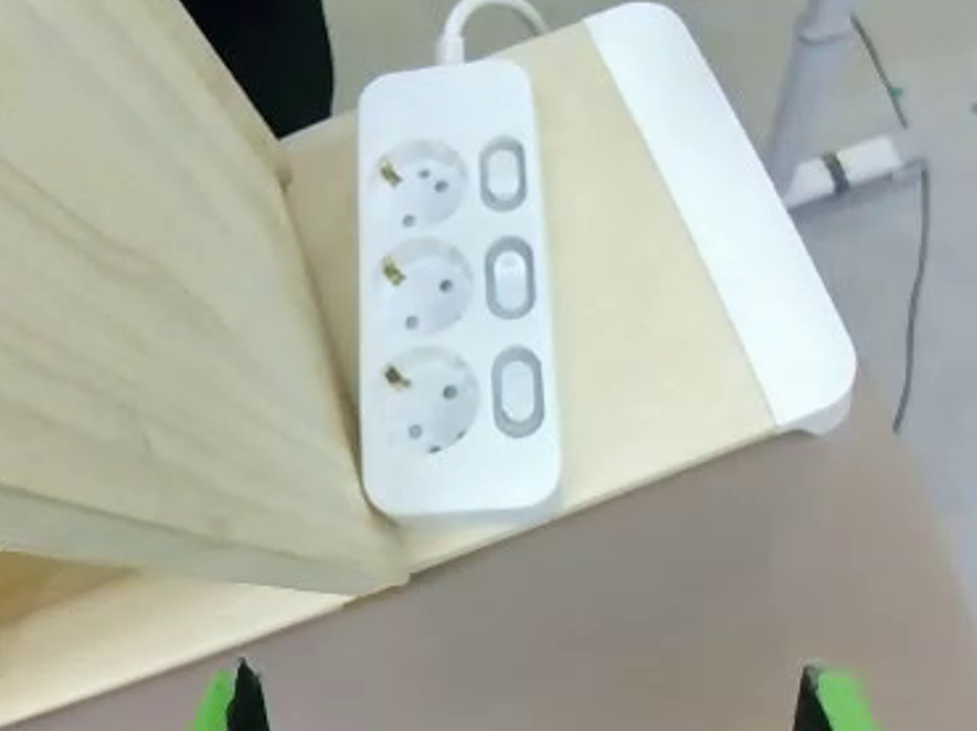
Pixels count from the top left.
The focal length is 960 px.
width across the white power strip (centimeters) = 7.2
